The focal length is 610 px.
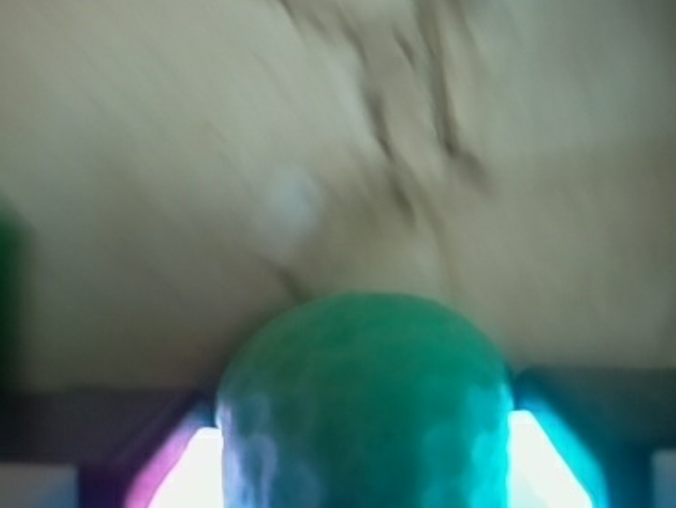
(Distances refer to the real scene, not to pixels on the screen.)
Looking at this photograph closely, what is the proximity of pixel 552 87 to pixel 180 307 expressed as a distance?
0.184 feet

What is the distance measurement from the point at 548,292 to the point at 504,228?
0.011m

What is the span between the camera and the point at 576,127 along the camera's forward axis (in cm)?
8.0

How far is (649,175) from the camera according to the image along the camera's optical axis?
8.2cm

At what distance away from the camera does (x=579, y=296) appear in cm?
8.3

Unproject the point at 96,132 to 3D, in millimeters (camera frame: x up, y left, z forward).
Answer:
(14, 29, 71)

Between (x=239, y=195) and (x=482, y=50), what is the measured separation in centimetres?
3.7

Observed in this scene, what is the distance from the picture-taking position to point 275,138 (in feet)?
0.245

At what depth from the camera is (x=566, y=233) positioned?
0.081 m

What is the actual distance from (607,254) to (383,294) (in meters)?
0.032

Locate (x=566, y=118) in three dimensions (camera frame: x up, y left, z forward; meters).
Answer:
(0.018, -0.031, 0.080)

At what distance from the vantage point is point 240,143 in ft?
0.243

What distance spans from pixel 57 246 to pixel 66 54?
0.023 m

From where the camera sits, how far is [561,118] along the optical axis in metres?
0.080

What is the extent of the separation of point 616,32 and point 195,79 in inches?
2.23

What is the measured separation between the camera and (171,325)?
7.5 centimetres

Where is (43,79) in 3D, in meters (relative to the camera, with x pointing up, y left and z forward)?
(0.021, 0.035, 0.069)

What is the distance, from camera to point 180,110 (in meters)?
0.073
